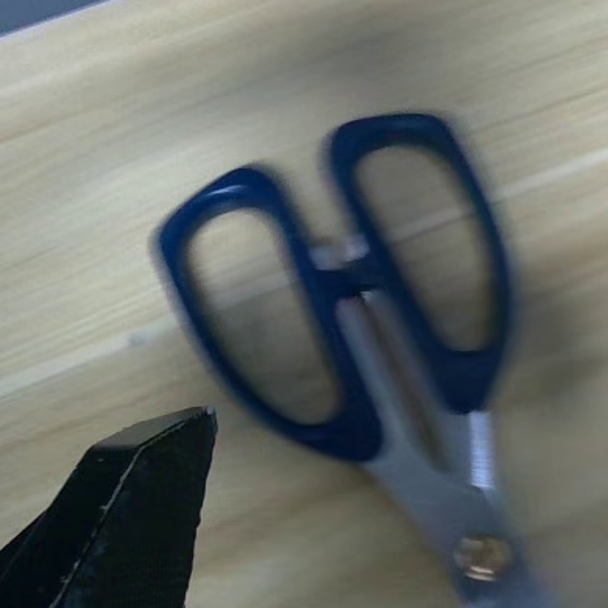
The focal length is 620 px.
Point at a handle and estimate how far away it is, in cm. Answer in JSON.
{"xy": [348, 435], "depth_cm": 13.5}
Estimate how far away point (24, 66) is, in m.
0.160
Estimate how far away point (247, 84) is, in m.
0.161
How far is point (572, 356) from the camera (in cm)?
14.3
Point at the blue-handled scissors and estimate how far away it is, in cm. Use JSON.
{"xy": [359, 295], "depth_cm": 14.5}
